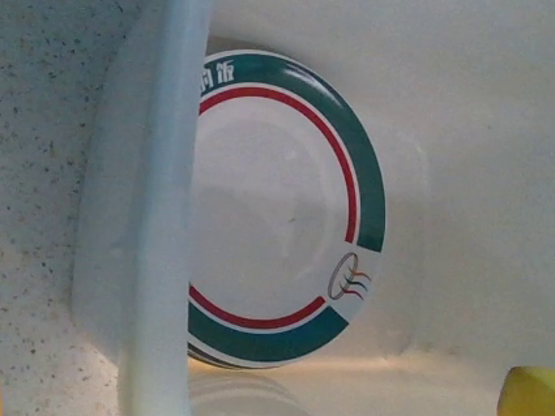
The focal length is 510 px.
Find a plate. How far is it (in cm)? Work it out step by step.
Location: (286, 174)
Endpoints: (283, 363), (293, 60)
Size in the image = sqrt((293 - 283)^2 + (363 - 60)^2) = 303 px
Real size ≈ 17.7 cm
Depth = focal length * real size / size in the image = 510 * 17.7 / 303 = 29.8 cm
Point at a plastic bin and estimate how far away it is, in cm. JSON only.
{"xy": [495, 73], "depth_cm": 32.1}
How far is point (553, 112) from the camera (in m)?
0.338
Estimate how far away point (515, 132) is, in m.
0.364
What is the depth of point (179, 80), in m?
0.125
